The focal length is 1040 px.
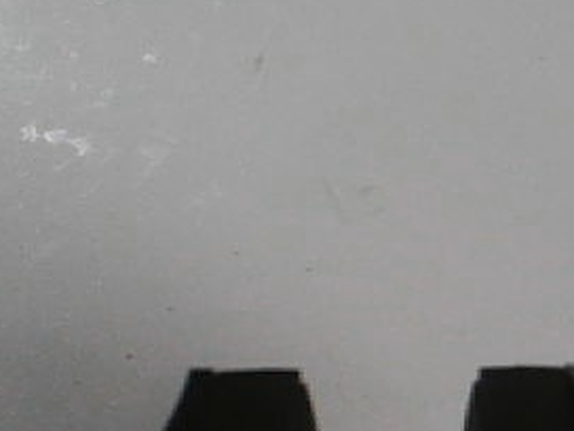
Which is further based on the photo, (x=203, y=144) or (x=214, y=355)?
(x=203, y=144)

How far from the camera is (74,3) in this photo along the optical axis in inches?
15.17

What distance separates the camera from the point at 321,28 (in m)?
0.389

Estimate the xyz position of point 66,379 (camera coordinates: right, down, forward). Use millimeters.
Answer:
(-69, 51, 336)

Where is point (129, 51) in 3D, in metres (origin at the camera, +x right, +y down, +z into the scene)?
(-0.057, -0.059, 0.380)

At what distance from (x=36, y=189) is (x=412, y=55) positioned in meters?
0.144

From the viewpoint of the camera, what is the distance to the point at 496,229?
365 mm

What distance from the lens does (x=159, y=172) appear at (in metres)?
0.363

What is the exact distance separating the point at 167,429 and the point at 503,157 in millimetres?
299

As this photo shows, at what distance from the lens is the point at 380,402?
13.38 inches

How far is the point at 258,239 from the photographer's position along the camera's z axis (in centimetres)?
35.7

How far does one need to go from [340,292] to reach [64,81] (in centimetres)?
12.3

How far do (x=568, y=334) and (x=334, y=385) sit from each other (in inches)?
3.26

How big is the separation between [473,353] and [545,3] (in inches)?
5.74

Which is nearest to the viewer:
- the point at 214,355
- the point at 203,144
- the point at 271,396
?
the point at 271,396

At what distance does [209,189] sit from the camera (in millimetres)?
363

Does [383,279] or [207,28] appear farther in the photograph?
[207,28]

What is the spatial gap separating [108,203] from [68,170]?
0.061ft

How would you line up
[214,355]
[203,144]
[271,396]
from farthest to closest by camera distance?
[203,144]
[214,355]
[271,396]

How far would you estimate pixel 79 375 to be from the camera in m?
0.337

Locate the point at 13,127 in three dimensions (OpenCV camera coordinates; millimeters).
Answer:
(-93, -30, 366)

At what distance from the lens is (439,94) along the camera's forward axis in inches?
15.06
